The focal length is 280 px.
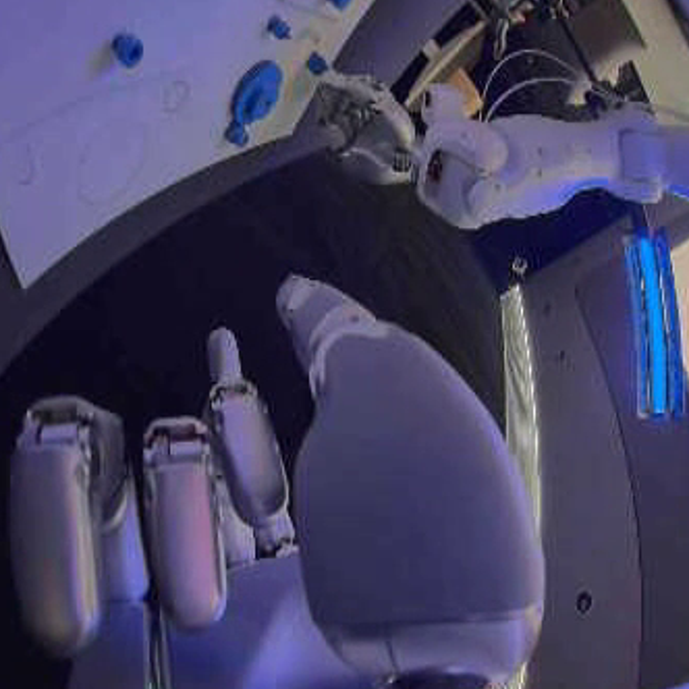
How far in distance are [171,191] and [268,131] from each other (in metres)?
0.146

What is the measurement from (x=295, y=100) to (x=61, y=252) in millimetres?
314

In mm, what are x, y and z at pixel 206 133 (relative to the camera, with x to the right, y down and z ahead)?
(-128, -173, 229)

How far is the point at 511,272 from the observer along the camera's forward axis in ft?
9.031

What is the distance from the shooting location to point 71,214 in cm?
13.6

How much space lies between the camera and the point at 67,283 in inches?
7.17

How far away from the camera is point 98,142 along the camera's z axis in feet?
0.402

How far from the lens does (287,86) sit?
284mm

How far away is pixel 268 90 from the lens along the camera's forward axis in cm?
23.6

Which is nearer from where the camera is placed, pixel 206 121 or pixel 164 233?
pixel 206 121

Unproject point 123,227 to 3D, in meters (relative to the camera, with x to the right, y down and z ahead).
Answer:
(-0.233, -0.112, 0.235)

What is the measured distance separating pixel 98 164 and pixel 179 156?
93 millimetres

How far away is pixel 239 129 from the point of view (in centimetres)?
25.4

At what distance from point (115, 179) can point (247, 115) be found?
142 mm

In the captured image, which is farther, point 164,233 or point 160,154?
point 164,233

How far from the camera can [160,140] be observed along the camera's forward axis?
7.07 inches

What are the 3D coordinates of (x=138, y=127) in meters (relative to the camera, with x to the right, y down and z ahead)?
(-0.142, -0.135, 0.148)

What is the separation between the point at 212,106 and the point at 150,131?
68 millimetres

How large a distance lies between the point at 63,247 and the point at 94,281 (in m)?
0.085

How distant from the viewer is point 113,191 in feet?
0.542
